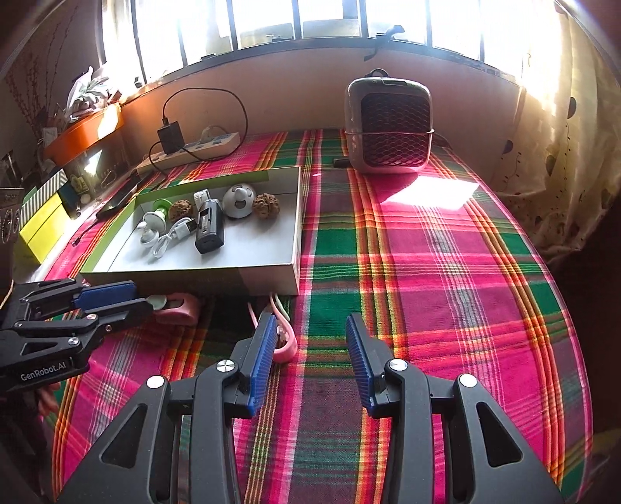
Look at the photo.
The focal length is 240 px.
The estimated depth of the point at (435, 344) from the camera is 14 centimetres.
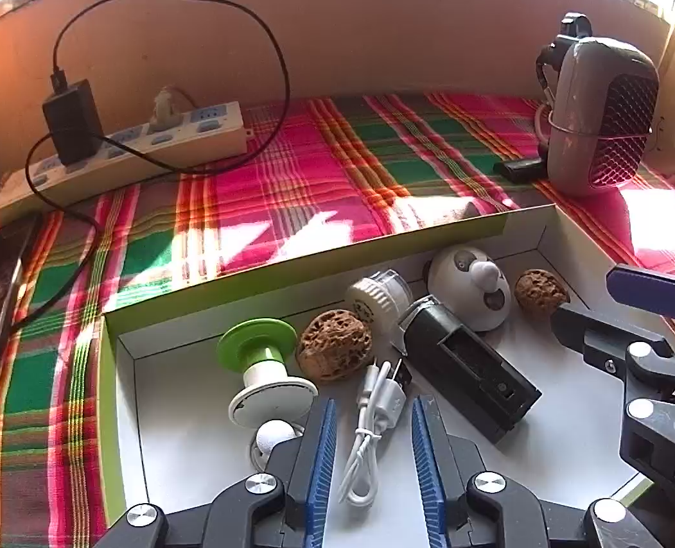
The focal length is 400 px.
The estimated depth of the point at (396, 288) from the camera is 17 centimetres.
